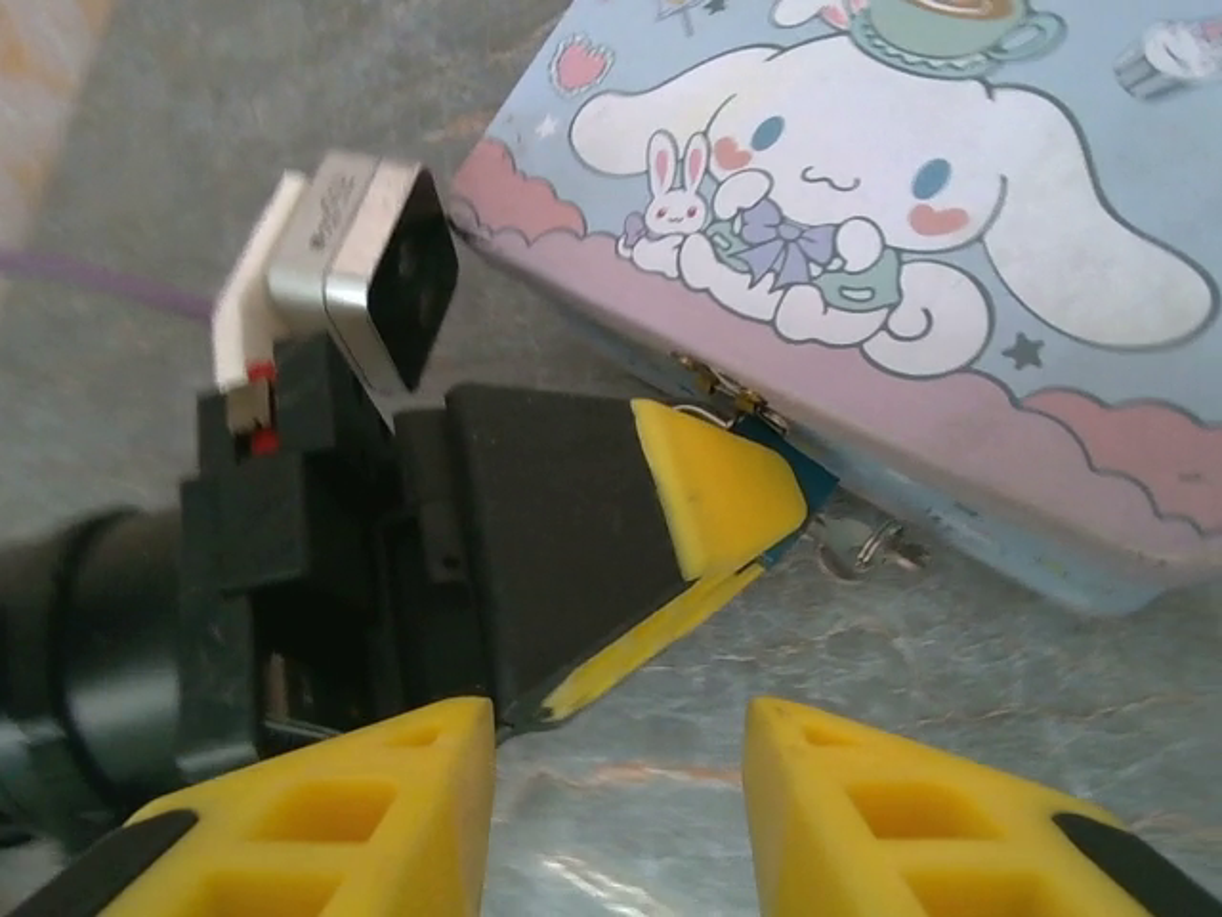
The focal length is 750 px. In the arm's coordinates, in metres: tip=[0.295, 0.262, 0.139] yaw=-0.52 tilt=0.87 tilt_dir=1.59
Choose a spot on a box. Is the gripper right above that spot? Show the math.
Box: at (927, 220)
Spot straight below the gripper: (866, 692)
Offset right in the picture ~ 0.038 m
Offset up in the picture ~ 0.085 m
Picture right, in the arm's axes = (cos(yaw), sin(yaw)) = (cos(-0.52), sin(-0.52)) = (0.868, -0.497)
Picture up, in the arm's axes = (-sin(yaw), cos(yaw)) = (0.497, 0.868)
Move = offset right * picture right + offset up * picture up = 0.038 * (0.868, -0.497) + 0.085 * (0.497, 0.868) = (0.075, 0.055) m
Goal = tip + move = (0.295, 0.262) + (0.075, 0.055) = (0.370, 0.317) m
Length of the move = sqrt(0.075**2 + 0.055**2) = 0.093 m
Lined up (within 0.02 m)? 0.093 >= 0.02, so no
